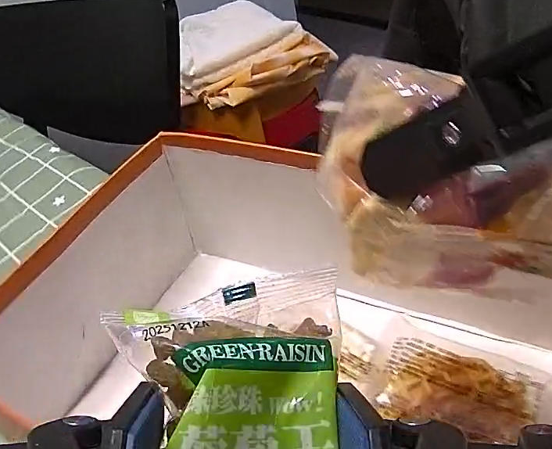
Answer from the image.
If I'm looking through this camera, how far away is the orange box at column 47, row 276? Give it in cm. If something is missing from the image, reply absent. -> 32.3
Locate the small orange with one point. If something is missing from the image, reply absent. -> absent
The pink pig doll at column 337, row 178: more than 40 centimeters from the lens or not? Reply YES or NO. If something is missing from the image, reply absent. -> absent
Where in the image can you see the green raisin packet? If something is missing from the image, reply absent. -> column 258, row 440
